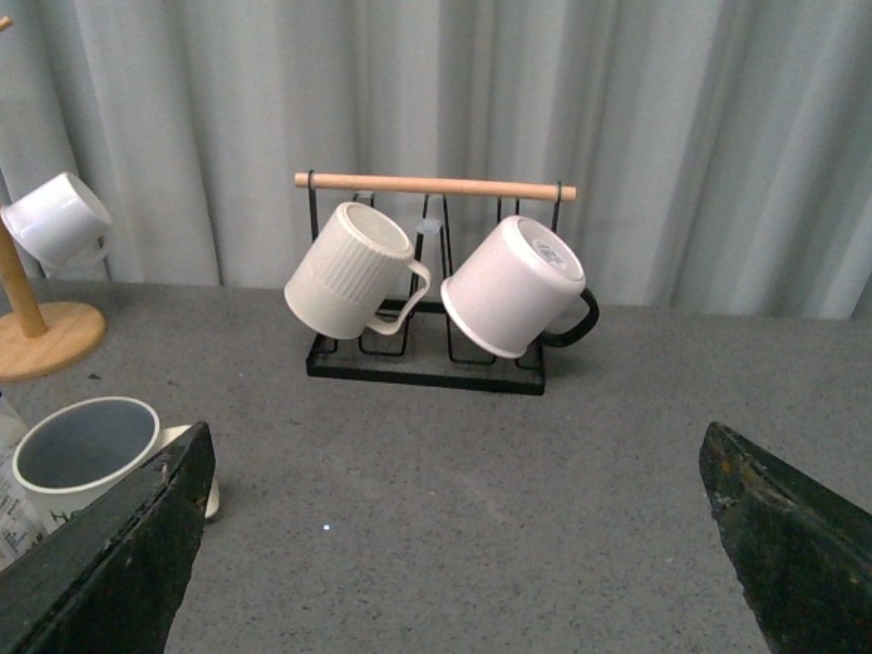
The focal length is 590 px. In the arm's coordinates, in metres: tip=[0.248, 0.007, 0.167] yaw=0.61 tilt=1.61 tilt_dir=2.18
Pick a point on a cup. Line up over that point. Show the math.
Cup: at (84, 454)
Spot straight below the gripper: below the image
Error right in the image ≈ -0.220 m
Error up in the image ≈ 0.216 m
Image right, in the arm's axes = (cos(yaw), sin(yaw)) = (cos(0.61), sin(0.61)) = (0.820, 0.573)
Image up, in the arm's axes = (-sin(yaw), cos(yaw)) = (-0.573, 0.820)
Move = error right * image right + error up * image up = -0.220 * (0.820, 0.573) + 0.216 * (-0.573, 0.820) = (-0.304, 0.051) m
New position = tip + move = (0.248, 0.007) + (-0.304, 0.051) = (-0.056, 0.058) m
Length of the move = sqrt((-0.304)^2 + 0.051^2) = 0.308 m
Already lined up (within 0.02 m)? 0.308 >= 0.02, so no
